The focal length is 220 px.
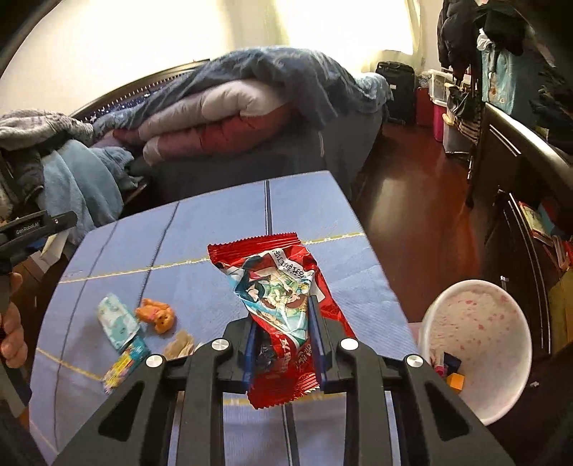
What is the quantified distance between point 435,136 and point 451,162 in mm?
538

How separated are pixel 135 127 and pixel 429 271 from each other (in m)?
1.290

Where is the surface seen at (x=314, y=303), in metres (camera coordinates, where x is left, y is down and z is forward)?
(-0.016, 0.028, 0.106)

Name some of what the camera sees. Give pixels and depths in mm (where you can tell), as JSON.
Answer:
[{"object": "multicoloured wrapper", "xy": [125, 363], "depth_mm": 151}, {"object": "white tub", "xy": [472, 351]}, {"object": "pale packet", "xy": [116, 318], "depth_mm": 188}, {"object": "red wrapper", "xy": [277, 305], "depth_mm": 107}]

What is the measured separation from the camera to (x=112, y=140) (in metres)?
0.731

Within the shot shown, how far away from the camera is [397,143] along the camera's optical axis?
1.584 meters

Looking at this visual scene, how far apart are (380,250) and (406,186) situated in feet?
1.930

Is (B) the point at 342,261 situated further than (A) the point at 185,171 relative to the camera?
No

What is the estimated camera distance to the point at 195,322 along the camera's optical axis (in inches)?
7.56

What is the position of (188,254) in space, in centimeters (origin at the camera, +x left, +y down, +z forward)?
(12.1, 1.1, 26.0)

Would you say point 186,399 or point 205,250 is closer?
point 186,399

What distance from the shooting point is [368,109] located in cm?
84.4

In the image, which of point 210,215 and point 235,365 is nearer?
point 235,365

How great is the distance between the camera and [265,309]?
0.103 metres

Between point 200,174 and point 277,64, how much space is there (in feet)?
1.164

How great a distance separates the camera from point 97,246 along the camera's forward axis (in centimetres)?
32.6

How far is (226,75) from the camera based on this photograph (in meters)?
0.356

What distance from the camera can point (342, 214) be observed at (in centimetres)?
26.7
